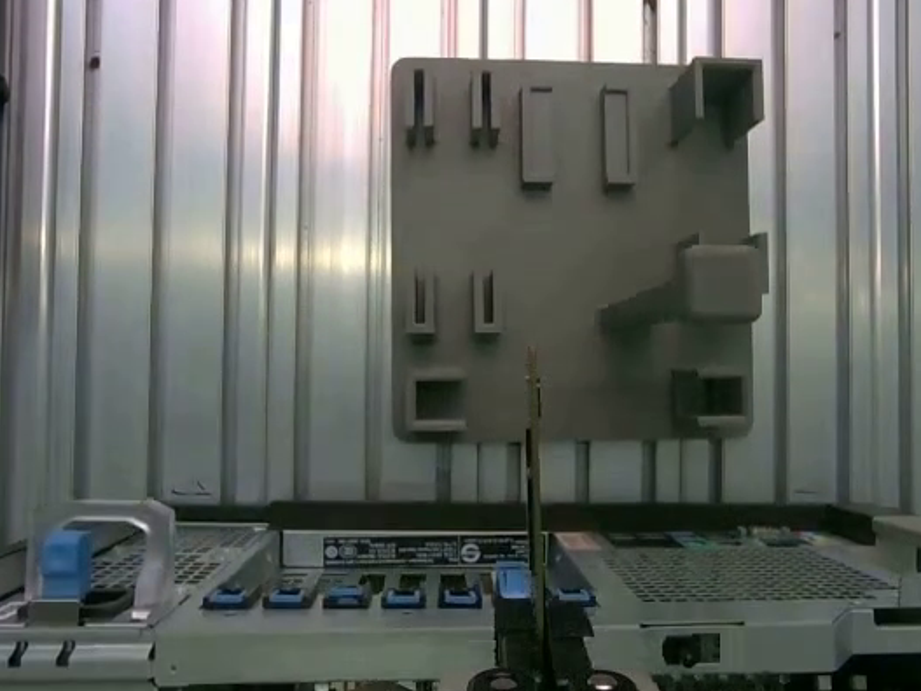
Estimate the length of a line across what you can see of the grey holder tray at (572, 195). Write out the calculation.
Physical size ≈ 21.4 cm
Edge pixels: (577, 64), (580, 438)
Size in the image = √((580 - 577)² + (438 - 64)²) = 374 px
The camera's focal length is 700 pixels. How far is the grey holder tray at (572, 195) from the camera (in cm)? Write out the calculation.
Distance from the camera = focal length × physical size / size in the image = 700 × 21.4 / 374 = 40.1 cm
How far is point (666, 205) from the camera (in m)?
0.398
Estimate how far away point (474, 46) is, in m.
0.401
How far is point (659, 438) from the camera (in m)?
0.396
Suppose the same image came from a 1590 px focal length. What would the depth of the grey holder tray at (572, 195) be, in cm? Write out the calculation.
Distance from the camera = focal length × physical size / size in the image = 1590 × 21.4 / 374 = 91.0 cm
